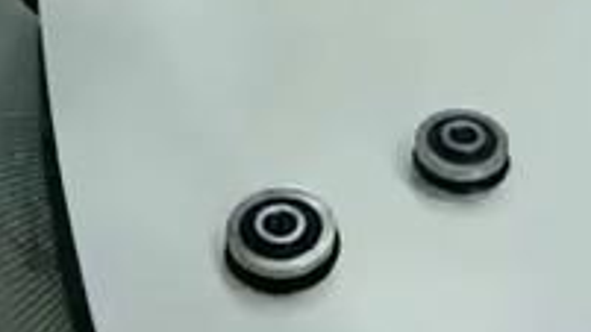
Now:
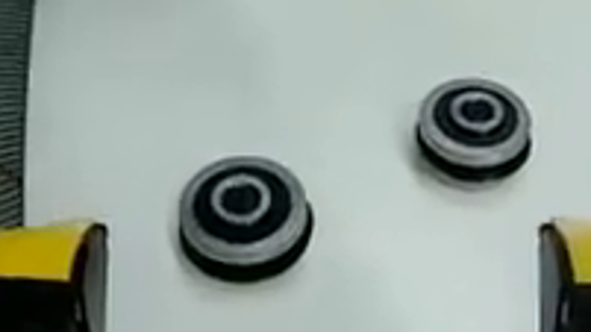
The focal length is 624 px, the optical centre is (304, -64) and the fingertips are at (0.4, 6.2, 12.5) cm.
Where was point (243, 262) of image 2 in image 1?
[284, 276]
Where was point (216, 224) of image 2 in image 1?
[260, 245]
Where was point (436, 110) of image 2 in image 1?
[429, 136]
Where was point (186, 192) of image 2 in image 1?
[231, 219]
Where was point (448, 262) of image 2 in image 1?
[450, 268]
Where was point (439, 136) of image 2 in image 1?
[434, 158]
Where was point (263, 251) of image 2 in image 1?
[301, 266]
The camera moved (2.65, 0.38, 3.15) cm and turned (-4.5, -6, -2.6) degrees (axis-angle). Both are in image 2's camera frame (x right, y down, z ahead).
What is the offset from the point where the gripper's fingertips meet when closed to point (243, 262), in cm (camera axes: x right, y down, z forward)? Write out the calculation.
Same point in image 1: (284, 276)
Lens distortion: large, but it mostly cancels out here
With the camera's turn undone = (284, 276) rotated by (4.5, 6, 2.6) degrees = (335, 215)
Disparity in x = 335 - 243 = 92 px
Pixels from centre = 335 - 304 = 31 px
Depth = (focal length * move right - pixels from centre * move ahead) / disparity = (624 * 2.65 - 31 * 3.15) / 92 = (1653.6 - 97.65) / 92 = 1555.95 / 92 = 16.9 cm
Right of the camera ≈ -1.8 cm
Down from the camera ≈ 9.9 cm
Offset = (right, down, depth) - fingertips = (-1.8, 9.9, 16.9) - (0.4, 6.2, 12.5) = (-2.2, 3.7, 4.4) cm
Between the fingers? no
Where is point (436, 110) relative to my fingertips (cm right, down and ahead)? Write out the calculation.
Same point in image 1: (429, 136)
Lens distortion: large, but it mostly cancels out here
With the camera's turn undone = (429, 136) rotated by (4.5, 6, 2.6) degrees = (487, 94)
Disparity in x = 487 - 436 = 51 px
Pixels from centre = 487 - 304 = 183 px
Depth = (focal length * move right - pixels from centre * move ahead) / disparity = (624 * 2.65 - 183 * 3.15) / 51 = (1653.6 - 576.45) / 51 = 1077.15 / 51 = 21.1 cm
Right of the camera ≈ 4.7 cm
Down from the camera ≈ 6.1 cm
Offset = (right, down, depth) - fingertips = (4.7, 6.1, 21.1) - (0.4, 6.2, 12.5) = (4.3, -0.1, 8.6) cm
Between the fingers? no
